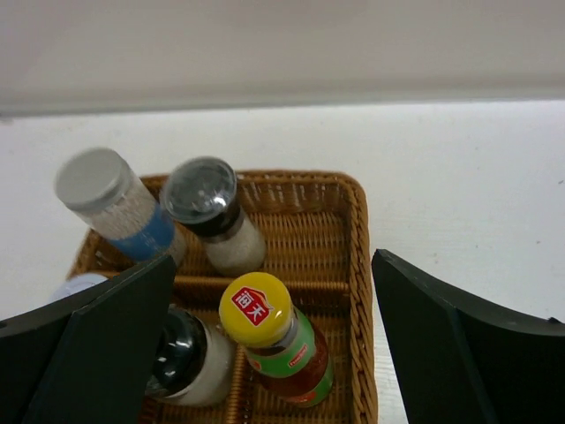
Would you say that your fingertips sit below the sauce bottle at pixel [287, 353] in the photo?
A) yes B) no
B

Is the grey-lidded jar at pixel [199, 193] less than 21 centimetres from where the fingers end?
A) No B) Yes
B

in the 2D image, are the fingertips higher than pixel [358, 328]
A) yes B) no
A

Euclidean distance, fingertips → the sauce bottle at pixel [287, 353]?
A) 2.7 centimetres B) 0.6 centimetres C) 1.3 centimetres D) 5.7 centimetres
D

